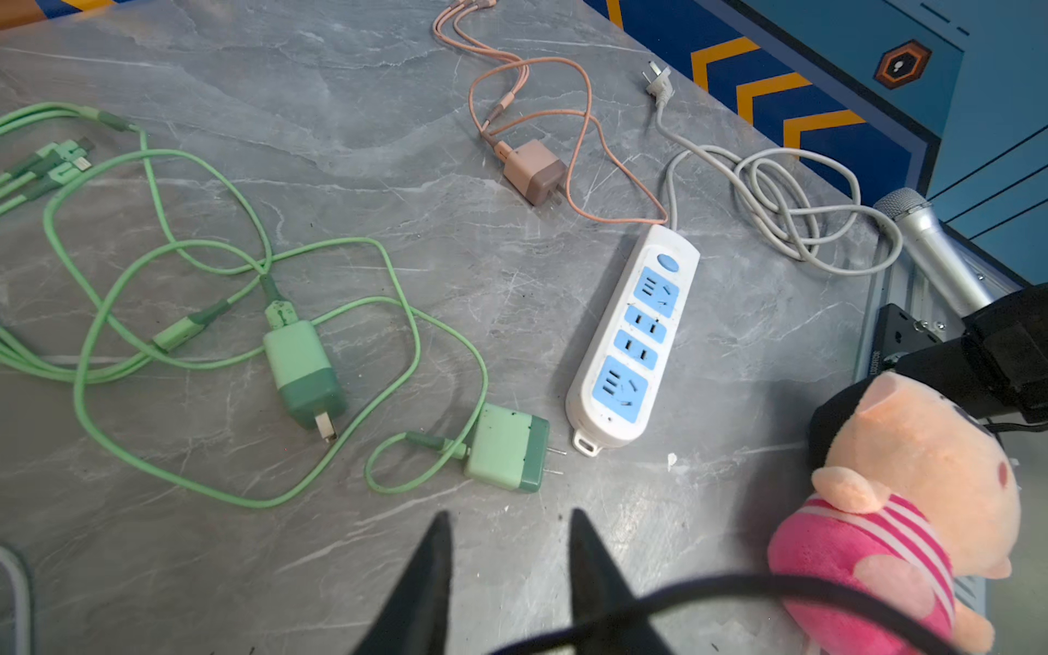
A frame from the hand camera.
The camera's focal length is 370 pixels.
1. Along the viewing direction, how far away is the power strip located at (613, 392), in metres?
0.248m.
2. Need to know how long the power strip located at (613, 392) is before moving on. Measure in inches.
7.8in end to end.
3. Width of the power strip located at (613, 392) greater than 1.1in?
yes
